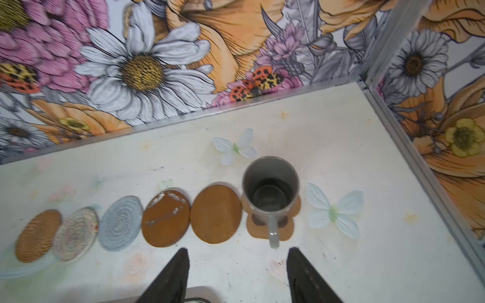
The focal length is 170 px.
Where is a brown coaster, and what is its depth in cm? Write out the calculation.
Location: (216, 212)
Edges: (192, 205), (239, 222)
Apparent size = √((239 − 192)² + (222 − 205)²) = 50 px
True size ≈ 10.6 cm
Distance from the camera = focal length × true size / apparent size = 170 × 10.6 / 50 = 36.0 cm
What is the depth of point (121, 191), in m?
0.42
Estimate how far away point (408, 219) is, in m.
0.30
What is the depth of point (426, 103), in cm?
35.5
